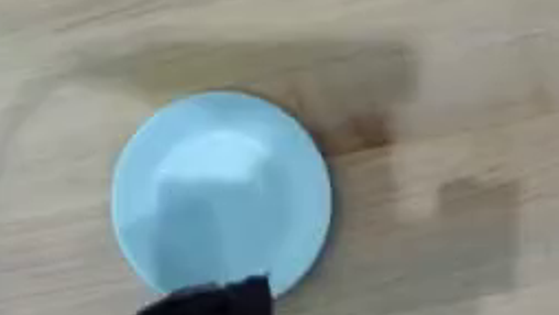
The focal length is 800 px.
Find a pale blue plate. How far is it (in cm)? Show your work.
Location: (221, 183)
Edges: (113, 191), (330, 195)
Size in pixels = √((330 - 113)² + (195 - 191)²) = 217 px
Real size ≈ 11.4 cm
Distance from the camera = focal length · real size / size in pixels = 800 · 11.4 / 217 = 42.0 cm
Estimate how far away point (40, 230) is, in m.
0.42
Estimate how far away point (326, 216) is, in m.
0.42
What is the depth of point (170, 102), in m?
0.42
